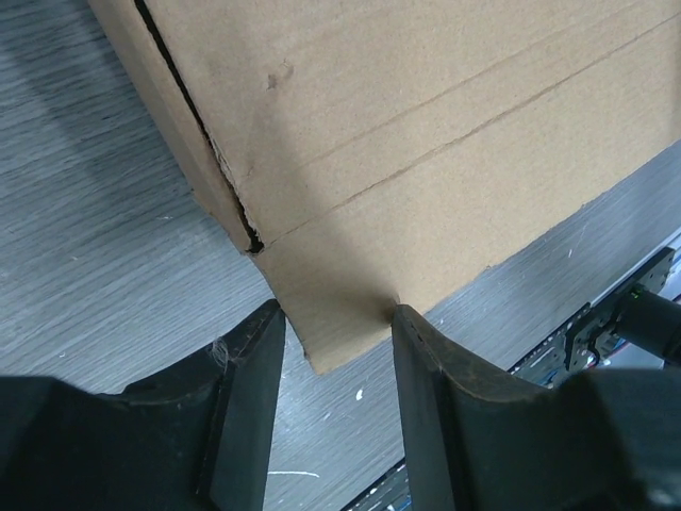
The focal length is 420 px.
Please determine whether pixel x=219, y=113 is closer to the camera than pixel x=561, y=368. -> Yes
Camera-wise, pixel x=22, y=246 or pixel x=344, y=414, which is closer? -> Pixel x=22, y=246
How far is pixel x=231, y=447 from where the picture was taken? -> Approx. 3 in
Using depth, how far is pixel x=243, y=230 from pixel x=593, y=31? -> Approx. 6 in
What distance separates pixel x=593, y=31 from the camera? -> Approx. 6 in
So how far away from us is pixel x=243, y=230 in this picture? -> Approx. 4 in
